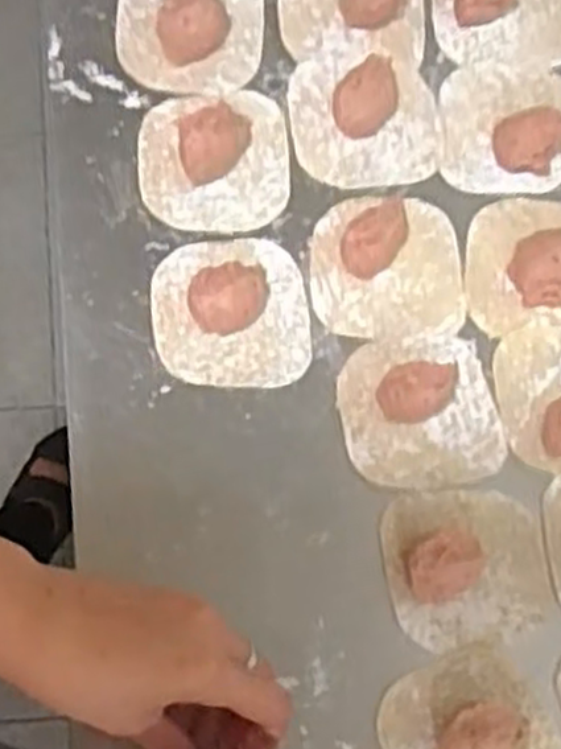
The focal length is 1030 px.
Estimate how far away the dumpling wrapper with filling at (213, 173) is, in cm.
52.9
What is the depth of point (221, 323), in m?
0.499
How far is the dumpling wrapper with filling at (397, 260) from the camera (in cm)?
52.0
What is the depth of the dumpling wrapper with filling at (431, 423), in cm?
50.3
